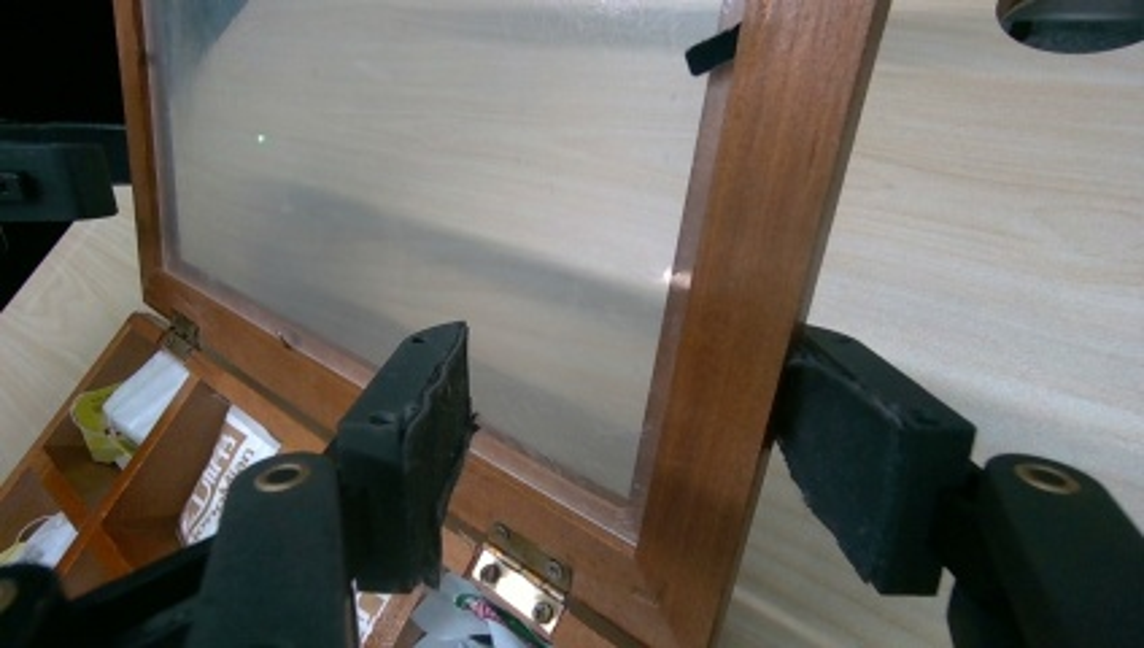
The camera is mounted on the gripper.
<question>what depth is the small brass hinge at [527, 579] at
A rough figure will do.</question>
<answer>13 cm.</answer>
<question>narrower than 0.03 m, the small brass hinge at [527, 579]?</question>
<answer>Yes.</answer>
